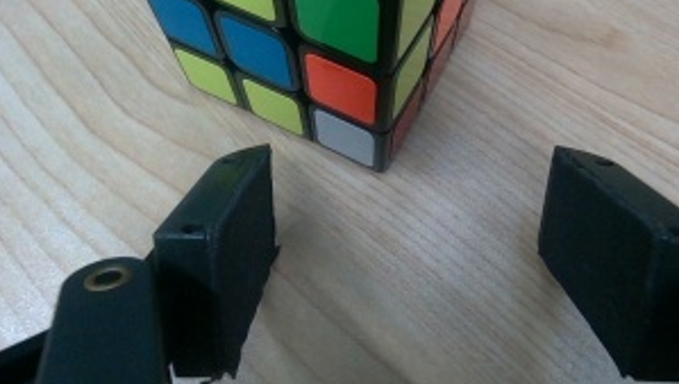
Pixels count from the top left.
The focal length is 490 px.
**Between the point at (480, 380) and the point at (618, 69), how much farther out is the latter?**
about 2.9 centimetres

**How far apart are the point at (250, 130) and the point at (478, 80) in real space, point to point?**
about 5.9 centimetres

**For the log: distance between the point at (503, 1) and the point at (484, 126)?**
about 4.3 centimetres

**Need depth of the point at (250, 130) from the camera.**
about 12.1 centimetres

